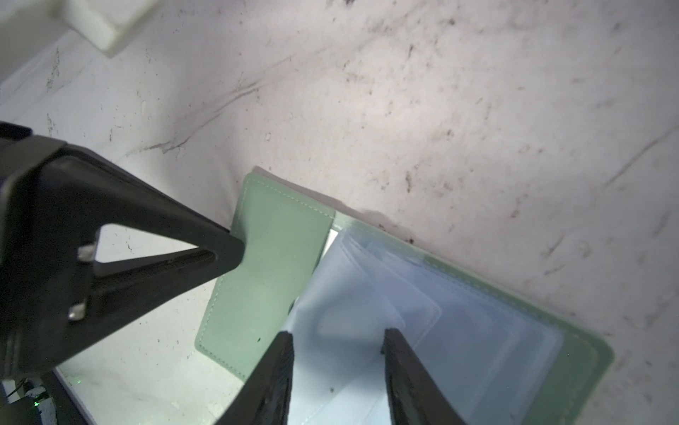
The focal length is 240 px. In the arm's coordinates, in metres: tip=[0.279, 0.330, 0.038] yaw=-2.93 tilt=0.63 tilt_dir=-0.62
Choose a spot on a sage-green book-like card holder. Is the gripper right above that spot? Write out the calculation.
Sage-green book-like card holder: at (284, 223)
Where the gripper would land: (344, 334)
Offset right in the image ~ -0.039 m
Offset up in the image ~ 0.042 m
Image right, in the arm's axes = (cos(yaw), sin(yaw)) = (cos(-2.93), sin(-2.93)) = (-0.978, -0.210)
Image up, in the arm's axes = (-sin(yaw), cos(yaw)) = (0.210, -0.978)
Move = offset right * image right + offset up * image up = -0.039 * (-0.978, -0.210) + 0.042 * (0.210, -0.978) = (0.047, -0.033) m
Goal = tip + move = (0.279, 0.330) + (0.047, -0.033) = (0.326, 0.297) m
Distance to move = sqrt(0.047**2 + (-0.033)**2) = 0.057 m
Lined up (within 0.02 m)? 0.057 >= 0.02, so no
